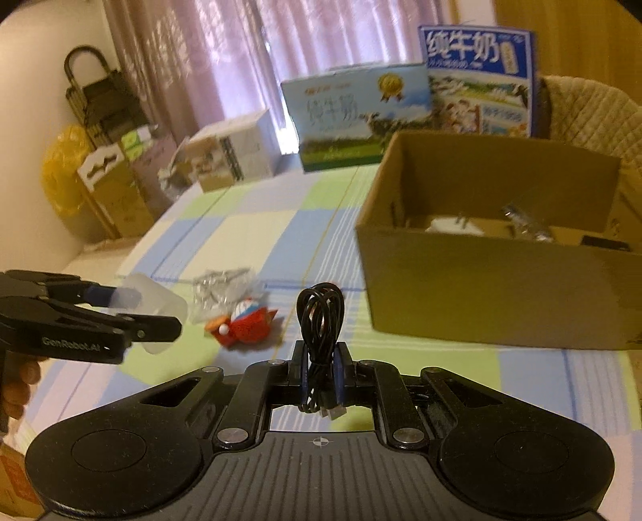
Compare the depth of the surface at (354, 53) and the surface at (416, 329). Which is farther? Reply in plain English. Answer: Comparing how far the surface at (354, 53) and the surface at (416, 329) are from the camera, the farther is the surface at (354, 53).
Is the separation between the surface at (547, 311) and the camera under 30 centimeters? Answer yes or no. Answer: Yes
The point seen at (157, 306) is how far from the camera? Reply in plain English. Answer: The point seen at (157, 306) sits 18.9 centimeters from the camera.
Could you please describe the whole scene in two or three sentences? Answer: A black gripper reaches over a table covered with a pastel checked cloth, with a bundled black cable held upright near its center. On the table are an open cardboard box, several cartons, a clear plastic bag and a small red figure. Another black gripper-like device is at the left, where someone's fingers are partly visible, and there are curtains in the background.
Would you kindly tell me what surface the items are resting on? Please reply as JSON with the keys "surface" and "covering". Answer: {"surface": "table", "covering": "pastel checked cloth"}
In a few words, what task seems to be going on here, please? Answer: Picking up a bundled black cable
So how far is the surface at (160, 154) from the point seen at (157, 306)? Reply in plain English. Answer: The distance of the surface at (160, 154) from the point seen at (157, 306) is about 128.1 centimeters.
